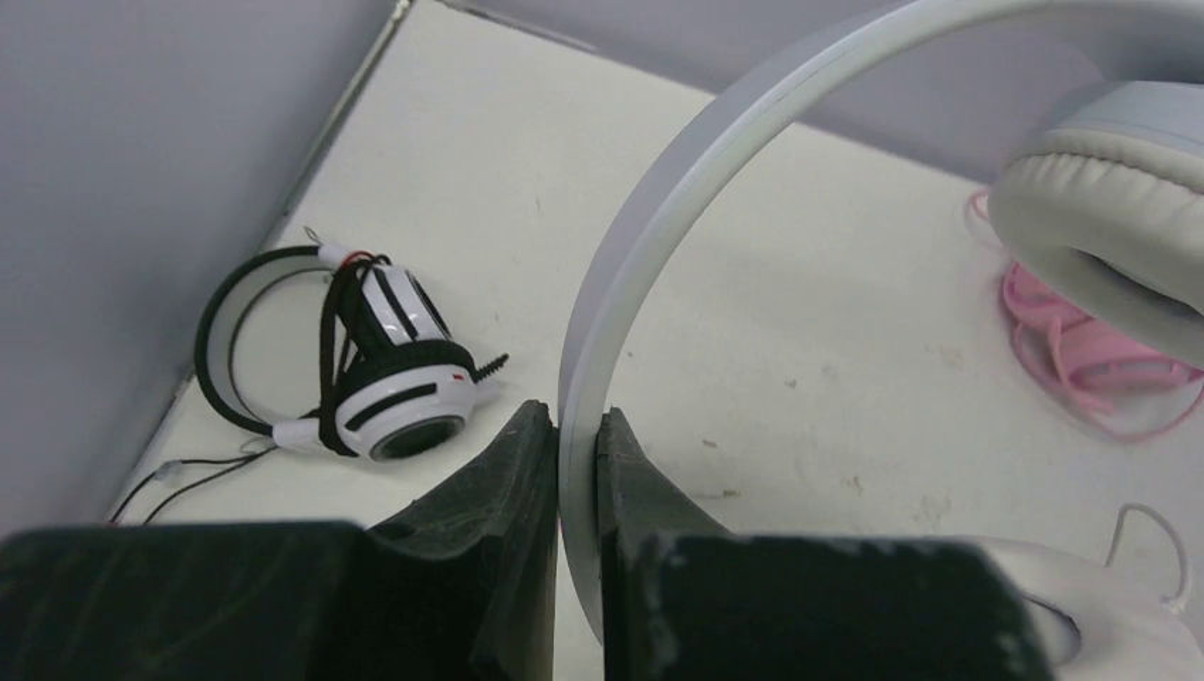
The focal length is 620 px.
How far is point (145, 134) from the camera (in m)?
0.386
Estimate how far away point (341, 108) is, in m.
0.572
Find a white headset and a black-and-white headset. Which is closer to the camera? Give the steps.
White headset: pixel (1096, 206), depth ≈ 11.9 cm
Black-and-white headset: pixel (403, 375), depth ≈ 38.7 cm
Comparison: 11.9 < 38.7
Answer: white headset
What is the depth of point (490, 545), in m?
0.067
